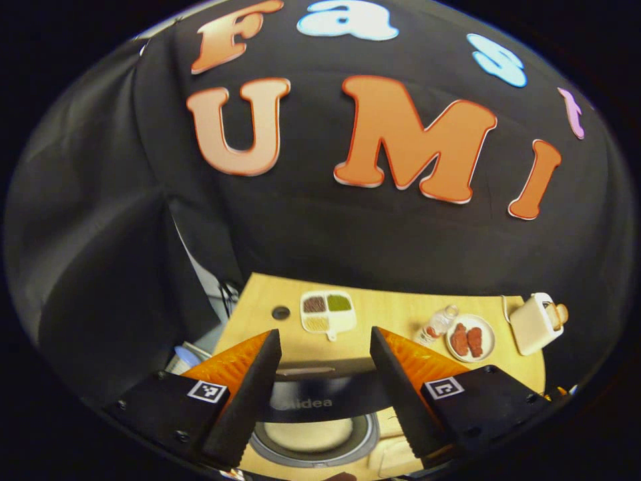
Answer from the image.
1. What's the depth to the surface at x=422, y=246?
about 0.562 m
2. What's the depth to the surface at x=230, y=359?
about 0.095 m
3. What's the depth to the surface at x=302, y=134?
about 0.453 m
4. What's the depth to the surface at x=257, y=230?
about 0.717 m
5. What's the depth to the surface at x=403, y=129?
about 0.382 m
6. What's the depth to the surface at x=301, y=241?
about 0.692 m
